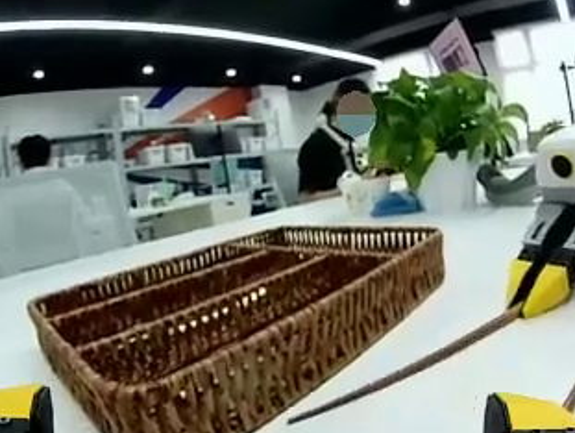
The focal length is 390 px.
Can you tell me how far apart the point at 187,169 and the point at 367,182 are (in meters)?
3.189

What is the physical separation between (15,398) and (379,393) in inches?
7.22

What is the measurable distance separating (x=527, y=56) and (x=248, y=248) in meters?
4.548

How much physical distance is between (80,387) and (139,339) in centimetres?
5.5

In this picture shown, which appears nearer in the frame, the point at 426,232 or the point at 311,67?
the point at 426,232

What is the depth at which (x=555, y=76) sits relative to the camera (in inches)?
132.80

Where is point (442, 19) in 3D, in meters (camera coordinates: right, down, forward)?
(1.792, -2.215, 3.790)

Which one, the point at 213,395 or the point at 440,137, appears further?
the point at 440,137

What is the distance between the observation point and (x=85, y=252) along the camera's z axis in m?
0.933

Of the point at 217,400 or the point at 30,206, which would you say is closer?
the point at 217,400

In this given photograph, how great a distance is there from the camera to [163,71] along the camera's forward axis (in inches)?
168.98

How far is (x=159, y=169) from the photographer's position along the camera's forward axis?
12.139 ft

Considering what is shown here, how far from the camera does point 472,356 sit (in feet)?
0.718

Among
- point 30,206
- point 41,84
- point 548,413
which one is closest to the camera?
point 548,413

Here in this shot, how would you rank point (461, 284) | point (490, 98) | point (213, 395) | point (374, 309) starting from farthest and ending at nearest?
point (490, 98)
point (461, 284)
point (374, 309)
point (213, 395)

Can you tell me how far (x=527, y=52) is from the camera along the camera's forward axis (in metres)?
3.539

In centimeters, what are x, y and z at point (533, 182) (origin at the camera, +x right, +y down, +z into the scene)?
(50.4, -6.5, 68.3)

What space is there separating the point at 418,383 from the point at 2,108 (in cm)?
445.9

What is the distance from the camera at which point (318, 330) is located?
0.225 m

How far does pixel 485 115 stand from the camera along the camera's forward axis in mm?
683

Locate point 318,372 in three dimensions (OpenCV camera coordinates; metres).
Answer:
(0.019, 0.094, 0.222)

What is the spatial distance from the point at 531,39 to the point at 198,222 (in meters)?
4.078

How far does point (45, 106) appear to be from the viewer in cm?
351.9
